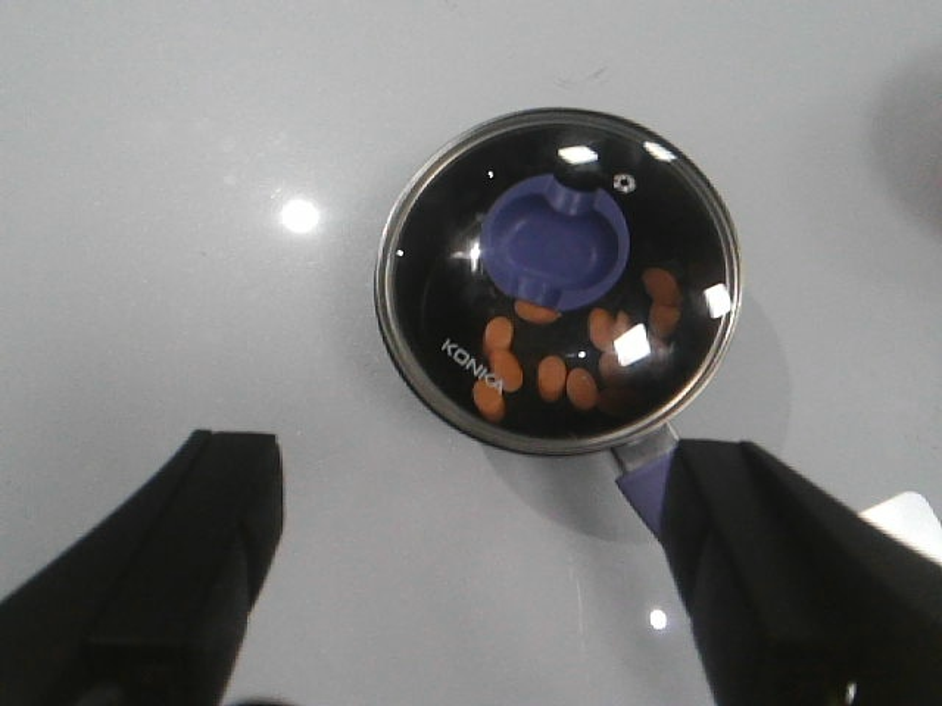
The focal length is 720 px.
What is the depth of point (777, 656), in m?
0.072
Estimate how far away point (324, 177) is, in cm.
46.8
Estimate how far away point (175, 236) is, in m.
0.469
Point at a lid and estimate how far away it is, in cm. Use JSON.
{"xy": [557, 272], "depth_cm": 30.1}
